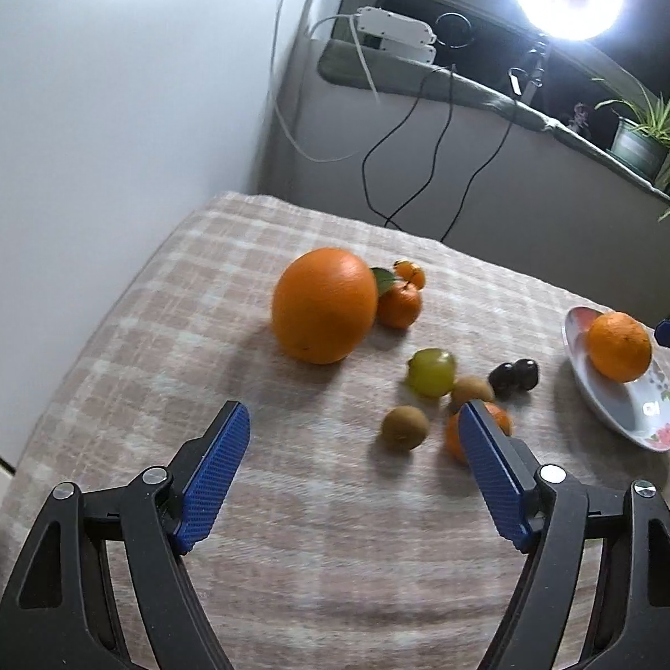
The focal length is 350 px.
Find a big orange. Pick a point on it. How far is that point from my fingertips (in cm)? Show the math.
Where the fingertips would meet: pixel (355, 404), depth ~ 13.1 cm
Big orange: pixel (326, 293), depth ~ 19.1 cm
Ahead = object depth - fingertip depth = 19.1 - 13.1 = 6.0 cm
Right of the fingertips ~ -1.6 cm
Down from the fingertips ~ -4.6 cm
Distance = sqrt(ahead**2 + right**2 + down**2) = sqrt(6.0**2 + (-1.6)**2 + (-4.6)**2) = 7.7 cm
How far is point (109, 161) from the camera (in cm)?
17.0
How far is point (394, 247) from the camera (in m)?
0.353
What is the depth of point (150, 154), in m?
0.217
